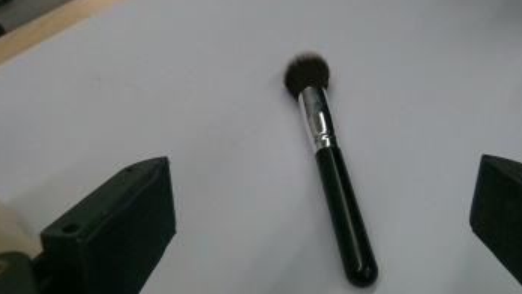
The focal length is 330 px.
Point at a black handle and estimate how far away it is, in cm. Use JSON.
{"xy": [356, 251], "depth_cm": 16.3}
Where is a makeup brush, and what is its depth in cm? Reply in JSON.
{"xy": [306, 72], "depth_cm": 23.2}
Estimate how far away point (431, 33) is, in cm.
28.2
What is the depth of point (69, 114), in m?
0.25
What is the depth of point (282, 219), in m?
0.19
